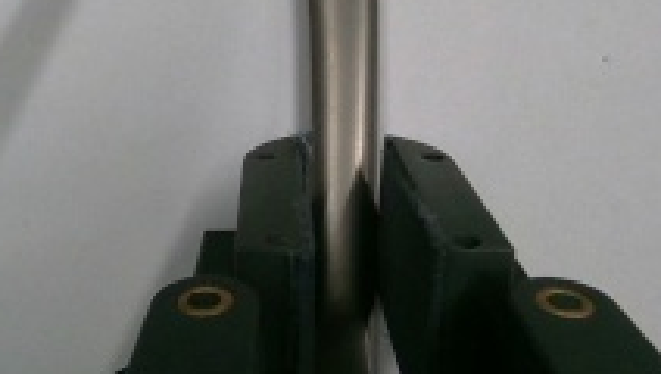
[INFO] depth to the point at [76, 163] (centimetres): 11.5
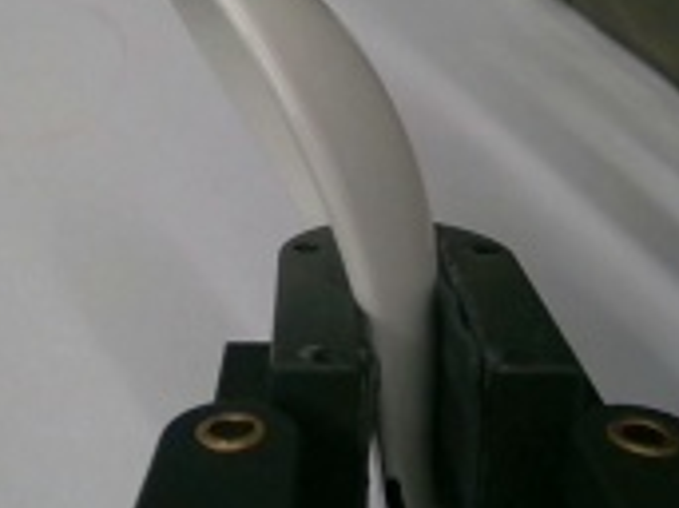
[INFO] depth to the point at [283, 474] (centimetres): 6.4
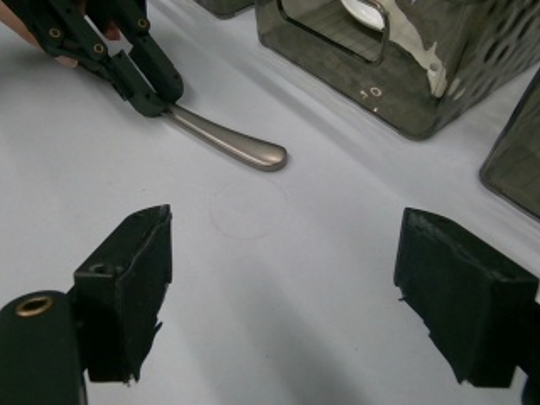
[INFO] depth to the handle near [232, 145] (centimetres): 20.8
